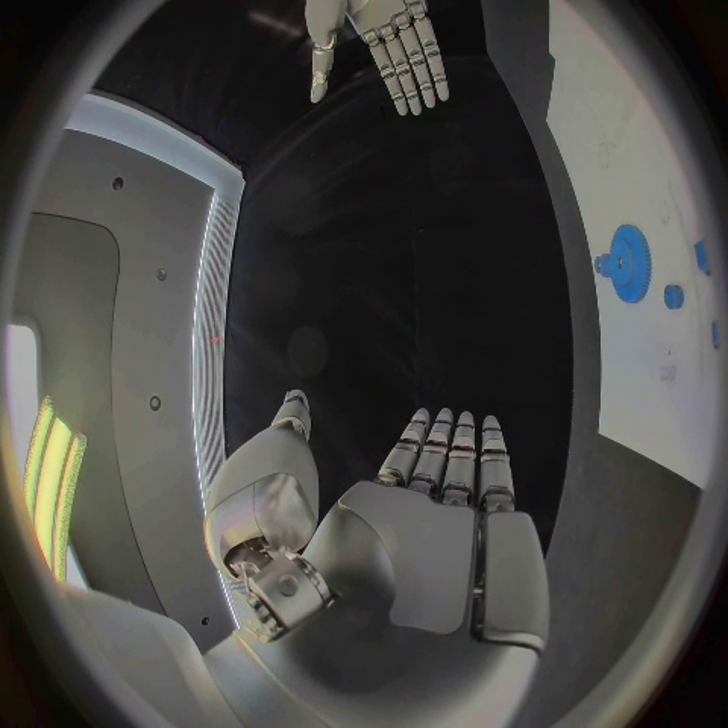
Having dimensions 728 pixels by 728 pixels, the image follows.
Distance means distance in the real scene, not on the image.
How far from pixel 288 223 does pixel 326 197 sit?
24.0 cm

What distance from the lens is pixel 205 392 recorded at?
3.497 feet

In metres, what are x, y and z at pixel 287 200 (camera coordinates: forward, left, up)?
(0.909, 0.414, 0.689)

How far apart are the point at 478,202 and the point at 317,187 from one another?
69.5cm

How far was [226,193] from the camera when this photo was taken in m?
1.114

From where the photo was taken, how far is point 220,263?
1135 mm

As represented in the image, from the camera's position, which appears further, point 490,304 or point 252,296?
point 252,296

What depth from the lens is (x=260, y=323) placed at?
0.969 metres

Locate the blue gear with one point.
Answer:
(628, 263)

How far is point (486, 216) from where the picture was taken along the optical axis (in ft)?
1.605

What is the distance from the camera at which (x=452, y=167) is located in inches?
20.81

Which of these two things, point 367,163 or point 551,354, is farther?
point 367,163

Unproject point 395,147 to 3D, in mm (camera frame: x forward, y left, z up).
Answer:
(624, -110, 670)

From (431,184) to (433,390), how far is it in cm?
53.9

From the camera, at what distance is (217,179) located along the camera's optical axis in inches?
41.11

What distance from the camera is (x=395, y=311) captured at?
2.064 feet

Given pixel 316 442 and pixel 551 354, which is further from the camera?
pixel 316 442

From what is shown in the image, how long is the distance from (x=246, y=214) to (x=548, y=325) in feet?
5.426
